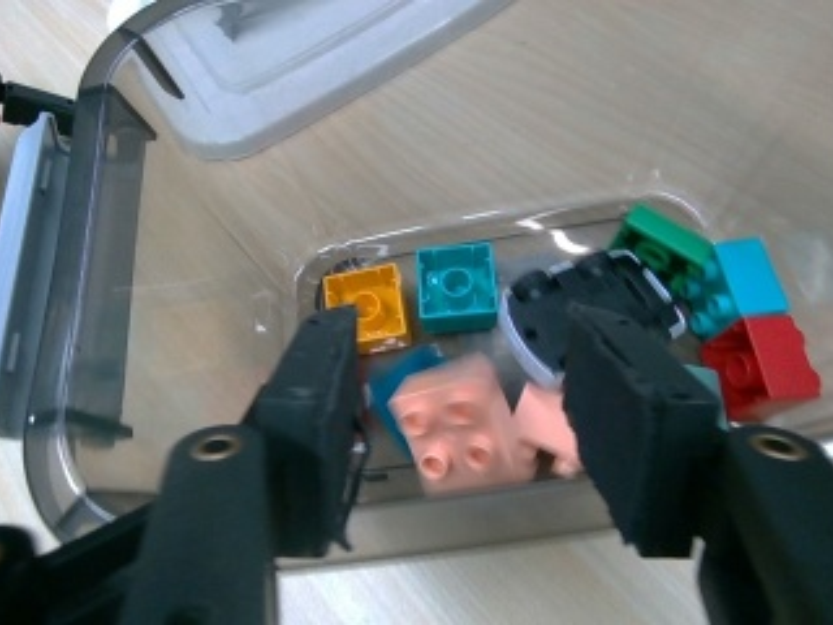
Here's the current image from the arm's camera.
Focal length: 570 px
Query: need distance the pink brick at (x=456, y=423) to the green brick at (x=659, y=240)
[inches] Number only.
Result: 4.0
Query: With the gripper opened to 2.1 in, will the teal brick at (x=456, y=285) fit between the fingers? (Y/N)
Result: Y
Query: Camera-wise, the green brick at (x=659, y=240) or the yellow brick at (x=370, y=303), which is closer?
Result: green brick
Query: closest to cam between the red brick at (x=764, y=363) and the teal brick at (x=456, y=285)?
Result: red brick
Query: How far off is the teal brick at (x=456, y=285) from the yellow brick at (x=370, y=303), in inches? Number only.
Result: 1.5
